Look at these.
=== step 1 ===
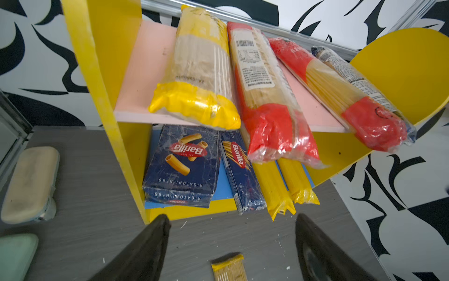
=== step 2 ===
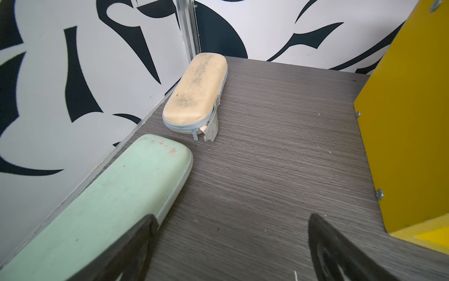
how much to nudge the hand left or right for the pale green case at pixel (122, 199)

Probably 9.3 centimetres to the left.

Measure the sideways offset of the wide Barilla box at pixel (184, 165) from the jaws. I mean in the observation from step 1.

9.6 centimetres to the left to line up with the wide Barilla box at pixel (184, 165).

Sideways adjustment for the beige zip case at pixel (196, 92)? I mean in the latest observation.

4.6 centimetres to the left, roughly.

